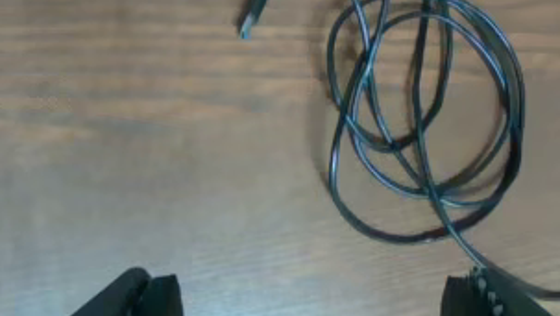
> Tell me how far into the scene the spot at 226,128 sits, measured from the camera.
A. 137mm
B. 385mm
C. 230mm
B
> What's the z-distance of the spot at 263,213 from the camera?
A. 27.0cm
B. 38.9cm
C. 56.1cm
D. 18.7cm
B
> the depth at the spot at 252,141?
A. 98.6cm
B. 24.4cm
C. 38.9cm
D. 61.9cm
C
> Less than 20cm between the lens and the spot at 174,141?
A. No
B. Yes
A
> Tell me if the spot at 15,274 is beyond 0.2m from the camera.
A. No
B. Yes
B
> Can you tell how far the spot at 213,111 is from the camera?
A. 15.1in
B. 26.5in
A
